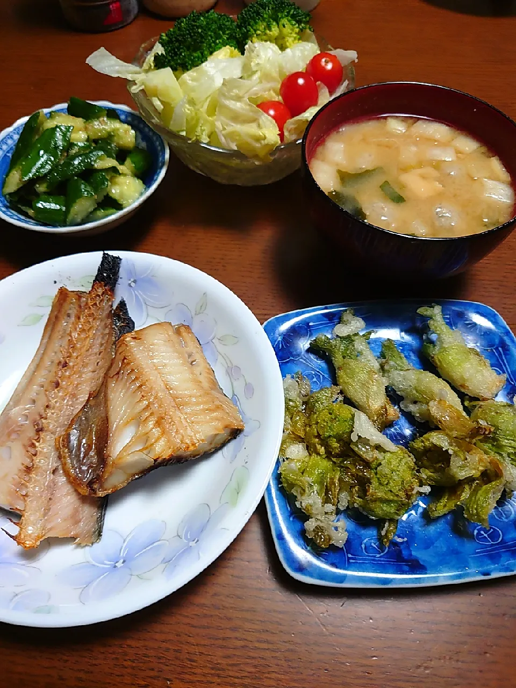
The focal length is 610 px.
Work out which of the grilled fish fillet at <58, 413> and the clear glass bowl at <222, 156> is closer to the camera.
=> The grilled fish fillet sits closer.
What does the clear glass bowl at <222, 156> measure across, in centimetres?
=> 12.1 centimetres
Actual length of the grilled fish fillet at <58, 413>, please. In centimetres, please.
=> It's 16.3 centimetres long.
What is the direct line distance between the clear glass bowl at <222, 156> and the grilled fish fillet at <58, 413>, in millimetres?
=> Straight line: 193 millimetres.
